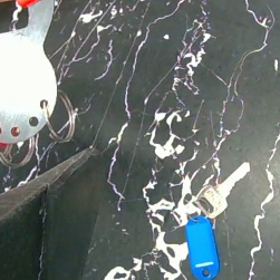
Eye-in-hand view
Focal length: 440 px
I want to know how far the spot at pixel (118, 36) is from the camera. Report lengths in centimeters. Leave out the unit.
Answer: 40.8
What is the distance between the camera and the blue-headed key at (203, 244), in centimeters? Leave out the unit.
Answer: 34.1
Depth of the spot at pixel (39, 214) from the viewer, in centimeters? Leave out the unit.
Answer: 9.9
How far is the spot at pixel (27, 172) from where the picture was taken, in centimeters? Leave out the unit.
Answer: 41.0
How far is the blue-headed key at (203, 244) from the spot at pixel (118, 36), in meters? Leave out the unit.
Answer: 0.201
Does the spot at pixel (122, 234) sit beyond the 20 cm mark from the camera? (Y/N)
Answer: Y
